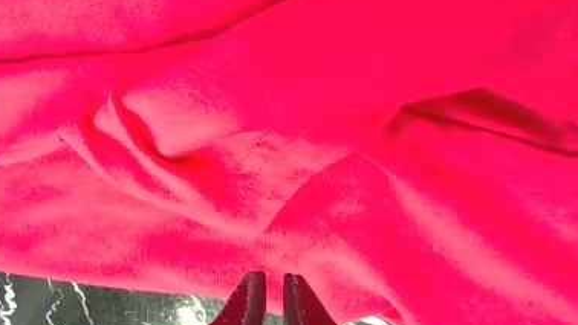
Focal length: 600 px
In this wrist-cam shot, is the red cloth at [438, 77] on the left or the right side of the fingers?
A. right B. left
A
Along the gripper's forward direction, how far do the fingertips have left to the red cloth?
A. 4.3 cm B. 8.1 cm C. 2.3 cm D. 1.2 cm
A
